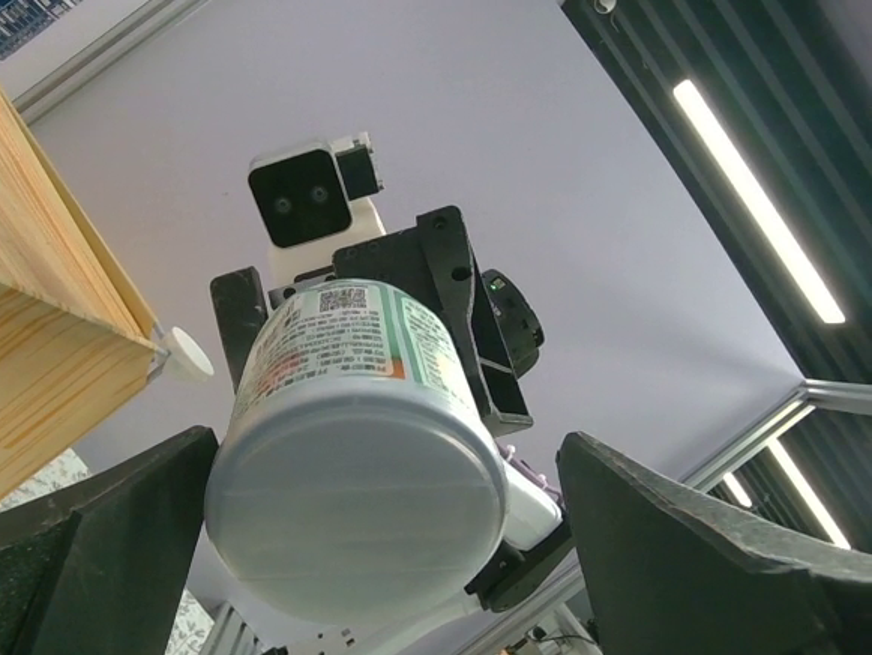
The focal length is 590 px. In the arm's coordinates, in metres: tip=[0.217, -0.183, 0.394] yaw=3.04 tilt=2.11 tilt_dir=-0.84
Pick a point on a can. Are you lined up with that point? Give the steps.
Can: pixel (356, 499)
Going straight down, the gripper lands at: (380, 440)
Offset right in the picture ≈ 0.006 m, after correcting for the viewing angle (in raw pixels, the point is left of the landing spot)
Offset up in the picture ≈ -0.026 m
Picture right, in the arm's axes = (cos(yaw), sin(yaw)) = (cos(3.04), sin(3.04)) = (-0.995, 0.101)
Picture up, in the arm's axes = (-sin(yaw), cos(yaw)) = (-0.101, -0.995)
Move = offset right · picture right + offset up · picture up = 0.006 · (-0.995, 0.101) + (-0.026) · (-0.101, -0.995) = (-0.003, 0.026) m
New position = tip + move = (0.217, -0.183) + (-0.003, 0.026) = (0.214, -0.157) m
Length of the move = √((-0.003)² + 0.026²) = 0.026 m
Lined up (within 0.02 m)? 0.026 ≥ 0.02, so no
